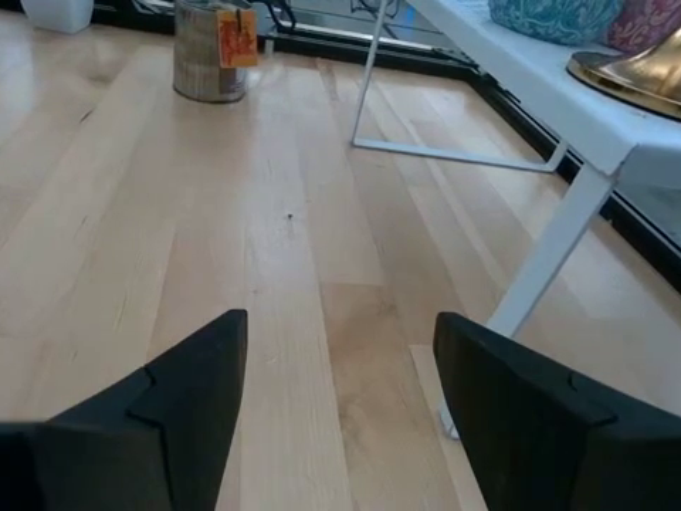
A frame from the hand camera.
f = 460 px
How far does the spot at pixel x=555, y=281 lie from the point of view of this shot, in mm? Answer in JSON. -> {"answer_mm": 348}
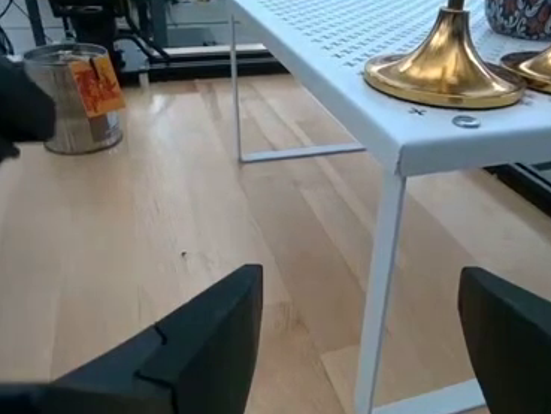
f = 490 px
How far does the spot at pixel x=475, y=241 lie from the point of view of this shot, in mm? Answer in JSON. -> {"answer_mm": 362}
